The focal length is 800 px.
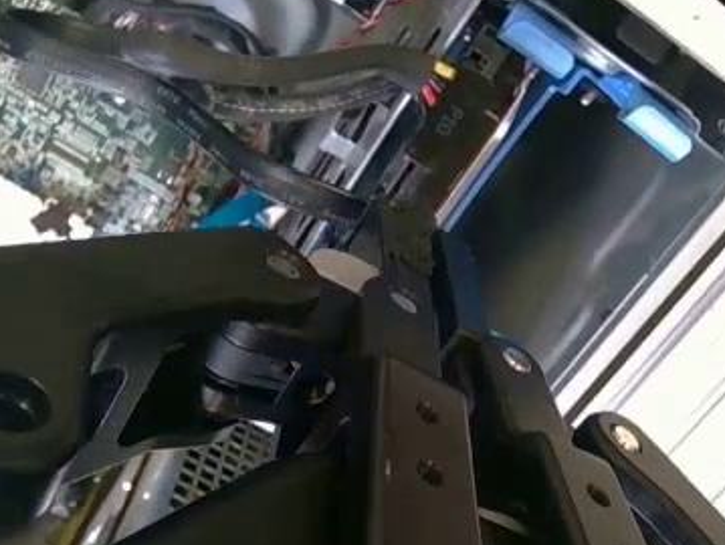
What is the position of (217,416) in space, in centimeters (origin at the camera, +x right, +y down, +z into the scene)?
(-1.9, 1.9, 10.4)

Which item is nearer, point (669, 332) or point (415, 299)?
point (415, 299)

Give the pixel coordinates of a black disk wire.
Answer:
(211, 126)

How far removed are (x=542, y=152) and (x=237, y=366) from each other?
0.210 metres

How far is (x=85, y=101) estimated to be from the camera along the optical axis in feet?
1.012

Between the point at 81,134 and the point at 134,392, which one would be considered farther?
the point at 81,134

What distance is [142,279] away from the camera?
0.311ft

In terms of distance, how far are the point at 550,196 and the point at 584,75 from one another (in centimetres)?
7.7

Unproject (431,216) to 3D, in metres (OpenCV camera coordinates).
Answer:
(0.014, -0.011, 0.158)

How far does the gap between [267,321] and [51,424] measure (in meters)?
0.039

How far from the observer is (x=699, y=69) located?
0.172 m

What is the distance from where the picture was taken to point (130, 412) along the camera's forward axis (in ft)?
0.323

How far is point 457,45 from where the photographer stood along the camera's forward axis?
0.567 feet

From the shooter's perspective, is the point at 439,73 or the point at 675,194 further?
the point at 675,194

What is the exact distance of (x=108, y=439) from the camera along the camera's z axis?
0.093 meters

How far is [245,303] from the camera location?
0.102m

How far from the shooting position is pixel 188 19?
292mm

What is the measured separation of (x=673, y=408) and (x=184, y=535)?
14.01 inches
